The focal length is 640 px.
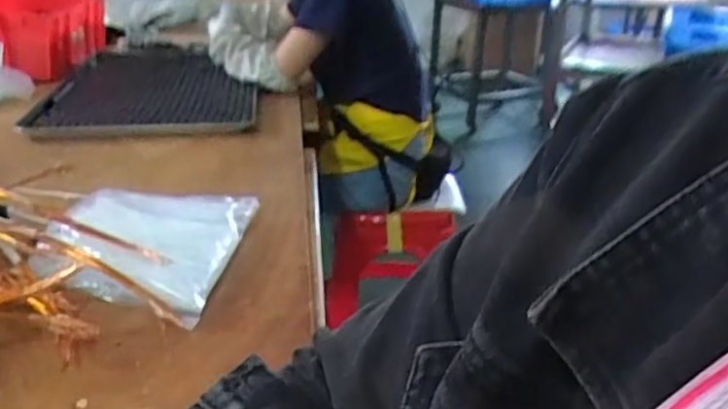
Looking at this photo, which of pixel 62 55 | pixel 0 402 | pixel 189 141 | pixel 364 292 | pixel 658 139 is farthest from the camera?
pixel 364 292

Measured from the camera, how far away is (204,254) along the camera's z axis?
0.69 metres

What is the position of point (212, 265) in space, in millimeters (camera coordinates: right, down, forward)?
(-160, 65, 679)

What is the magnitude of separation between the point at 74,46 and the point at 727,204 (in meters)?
1.40

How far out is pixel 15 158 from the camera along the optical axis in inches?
41.72

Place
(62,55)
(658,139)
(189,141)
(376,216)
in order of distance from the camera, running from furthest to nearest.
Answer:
(376,216) > (62,55) > (189,141) > (658,139)

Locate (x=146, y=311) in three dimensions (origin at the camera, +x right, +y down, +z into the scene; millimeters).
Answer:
(-209, 103, 618)

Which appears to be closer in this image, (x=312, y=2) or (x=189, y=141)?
(x=189, y=141)

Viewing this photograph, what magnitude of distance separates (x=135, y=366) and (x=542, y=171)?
0.43 meters

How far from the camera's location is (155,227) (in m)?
0.70

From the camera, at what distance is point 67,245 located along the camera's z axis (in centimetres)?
62.5

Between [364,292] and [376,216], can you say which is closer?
[376,216]

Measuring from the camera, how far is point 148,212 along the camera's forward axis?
72.3cm

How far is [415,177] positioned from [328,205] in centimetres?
29.3

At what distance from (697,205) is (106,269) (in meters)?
0.54

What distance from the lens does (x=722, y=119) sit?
22.1 cm

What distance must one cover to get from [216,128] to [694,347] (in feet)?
3.17

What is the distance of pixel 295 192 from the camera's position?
3.626 ft

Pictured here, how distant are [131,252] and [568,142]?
50.4cm

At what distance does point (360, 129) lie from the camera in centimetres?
157.1

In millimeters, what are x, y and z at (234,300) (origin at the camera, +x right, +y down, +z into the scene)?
(-131, 97, 651)

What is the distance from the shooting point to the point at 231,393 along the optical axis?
12.68 inches

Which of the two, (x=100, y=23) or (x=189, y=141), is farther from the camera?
(x=100, y=23)
